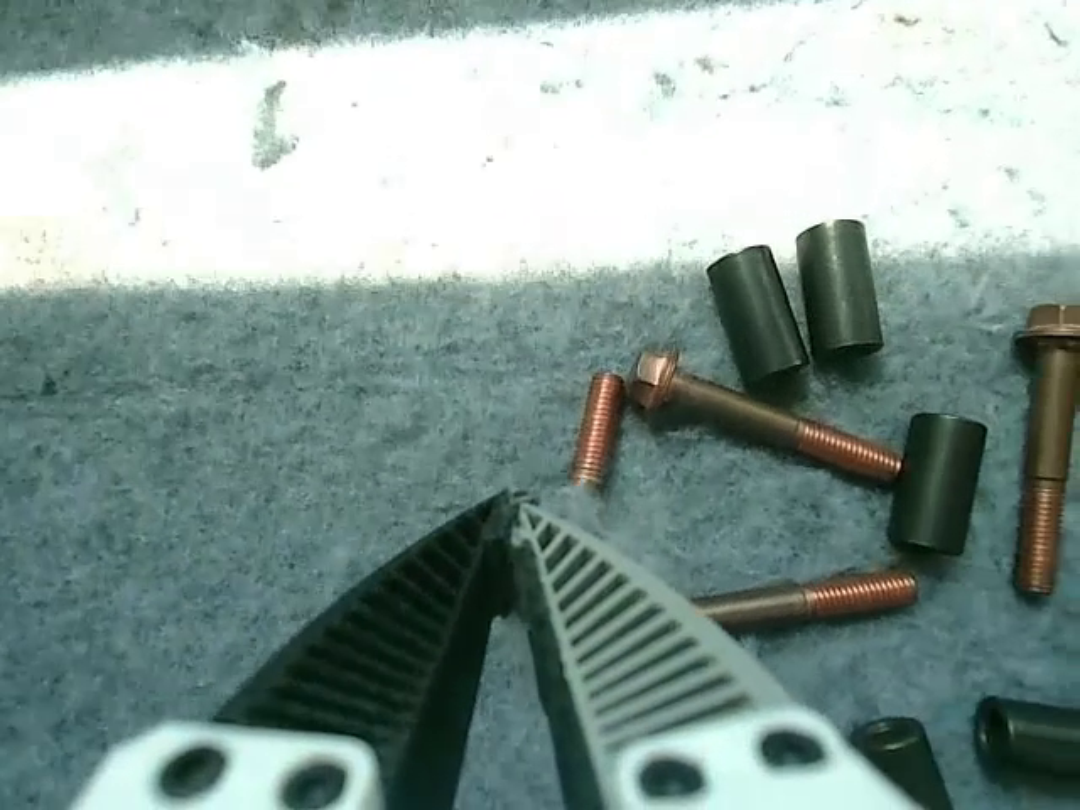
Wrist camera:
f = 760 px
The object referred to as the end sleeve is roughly 0.034 m long.
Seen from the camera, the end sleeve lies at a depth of 0.191 m.
